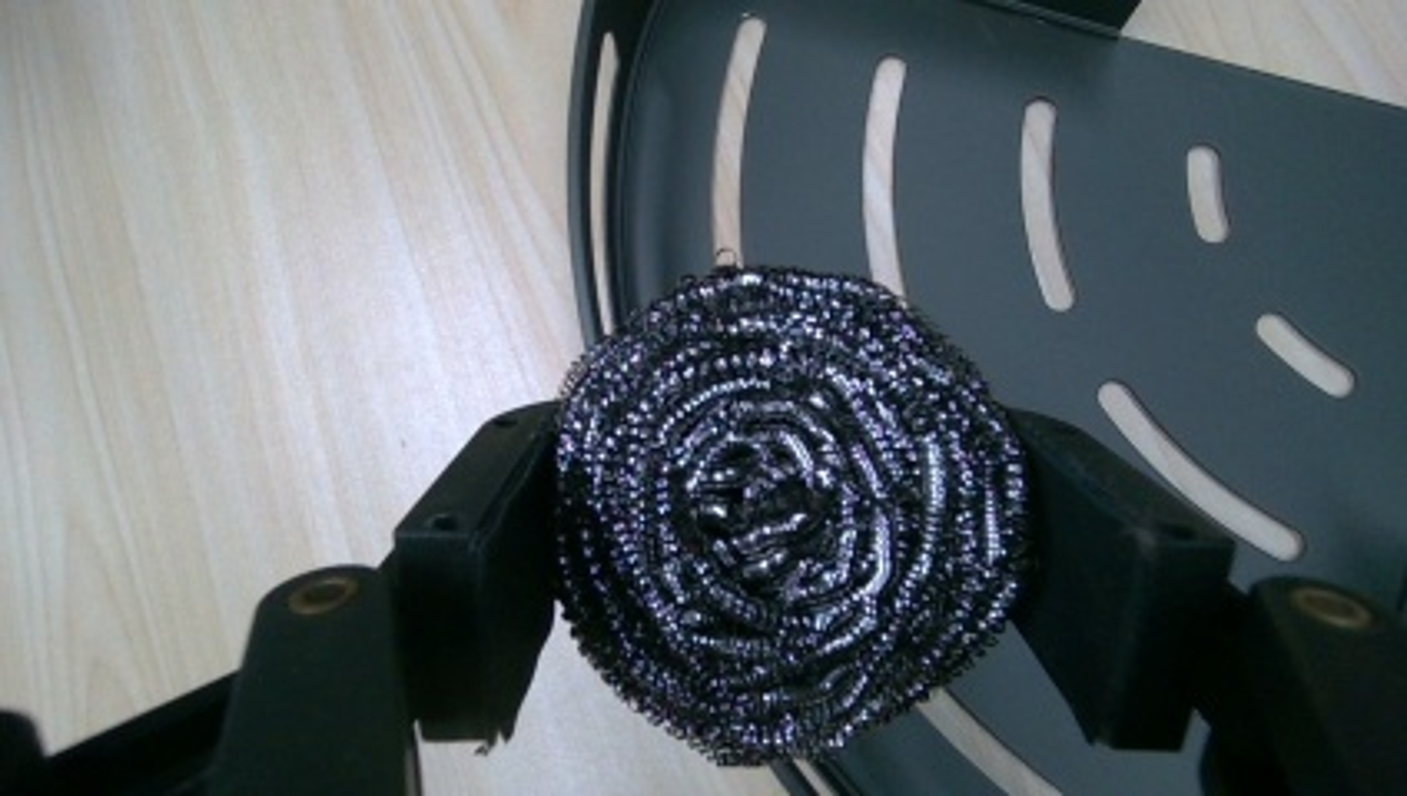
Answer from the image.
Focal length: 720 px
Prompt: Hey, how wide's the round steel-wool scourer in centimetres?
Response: approx. 4.9 centimeters

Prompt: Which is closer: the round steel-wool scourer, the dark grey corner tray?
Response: the round steel-wool scourer

